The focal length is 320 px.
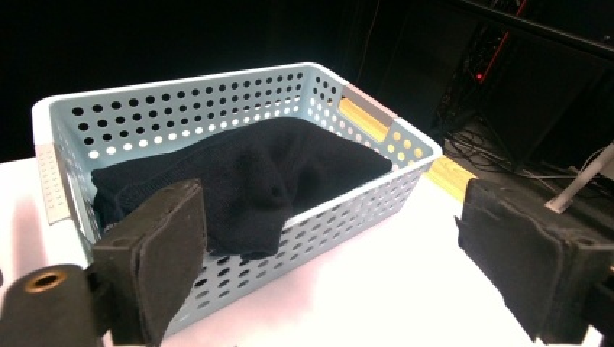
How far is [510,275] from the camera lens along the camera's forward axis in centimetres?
7.5

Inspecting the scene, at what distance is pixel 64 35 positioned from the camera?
2.546ft

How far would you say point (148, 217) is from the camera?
71 millimetres

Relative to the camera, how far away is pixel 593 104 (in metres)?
1.261

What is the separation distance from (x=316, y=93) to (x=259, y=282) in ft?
0.834

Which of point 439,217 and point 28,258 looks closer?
point 28,258

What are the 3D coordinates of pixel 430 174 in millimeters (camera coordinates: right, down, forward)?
(167, 1, 422)

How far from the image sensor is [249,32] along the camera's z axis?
1.089 m

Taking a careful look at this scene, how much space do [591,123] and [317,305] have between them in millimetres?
1569

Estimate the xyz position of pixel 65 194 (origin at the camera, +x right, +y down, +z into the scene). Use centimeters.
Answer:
(-14.8, 1.3, 19.2)

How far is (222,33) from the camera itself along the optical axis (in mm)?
1031

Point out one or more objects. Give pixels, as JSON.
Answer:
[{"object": "basket", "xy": [377, 180]}]

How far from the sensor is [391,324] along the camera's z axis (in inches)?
9.68

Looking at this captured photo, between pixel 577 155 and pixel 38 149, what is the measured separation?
5.787 feet

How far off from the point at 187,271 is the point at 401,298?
0.228 metres

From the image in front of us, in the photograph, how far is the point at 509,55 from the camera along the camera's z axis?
158.6cm

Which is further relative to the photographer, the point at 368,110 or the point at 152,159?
the point at 368,110

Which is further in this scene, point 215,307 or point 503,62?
point 503,62
